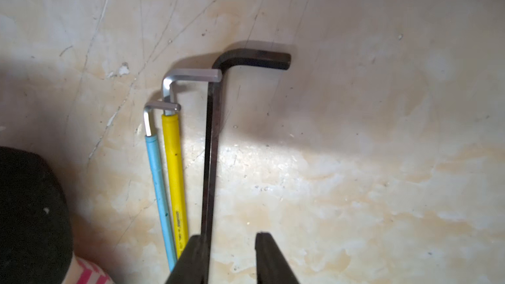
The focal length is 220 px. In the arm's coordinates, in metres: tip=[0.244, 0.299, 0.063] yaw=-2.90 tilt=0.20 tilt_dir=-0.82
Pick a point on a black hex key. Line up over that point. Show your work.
Black hex key: at (209, 154)
Where the gripper would land: (236, 183)
Offset right in the image ≈ -0.017 m
Offset up in the image ≈ 0.022 m
Image right, in the arm's axes = (cos(yaw), sin(yaw)) = (cos(-2.90), sin(-2.90)) = (-0.971, -0.239)
Image up, in the arm's axes = (-sin(yaw), cos(yaw)) = (0.239, -0.971)
Move = offset right × image right + offset up × image up = -0.017 × (-0.971, -0.239) + 0.022 × (0.239, -0.971) = (0.022, -0.017) m
New position = tip + move = (0.244, 0.299) + (0.022, -0.017) = (0.266, 0.282) m
Distance to move = √(0.022² + (-0.017)²) = 0.028 m
Lined up before the move (within 0.02 m)? 0.028 ≥ 0.02, so no
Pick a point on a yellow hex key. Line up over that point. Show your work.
Yellow hex key: at (175, 171)
Where the gripper would land: (236, 183)
Offset right in the image ≈ -0.039 m
Offset up in the image ≈ 0.011 m
Image right, in the arm's axes = (cos(yaw), sin(yaw)) = (cos(-2.90), sin(-2.90)) = (-0.971, -0.239)
Image up, in the arm's axes = (-sin(yaw), cos(yaw)) = (0.239, -0.971)
Move = offset right × image right + offset up × image up = -0.039 × (-0.971, -0.239) + 0.011 × (0.239, -0.971) = (0.040, -0.001) m
New position = tip + move = (0.244, 0.299) + (0.040, -0.001) = (0.284, 0.298) m
Distance to move = √(0.040² + (-0.001)²) = 0.040 m
Lined up before the move (within 0.02 m)? 0.040 ≥ 0.02, so no
